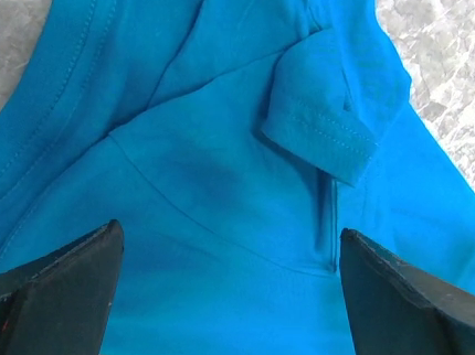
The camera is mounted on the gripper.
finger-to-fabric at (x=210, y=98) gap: 2.9 inches
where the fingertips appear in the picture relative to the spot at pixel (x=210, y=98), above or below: below
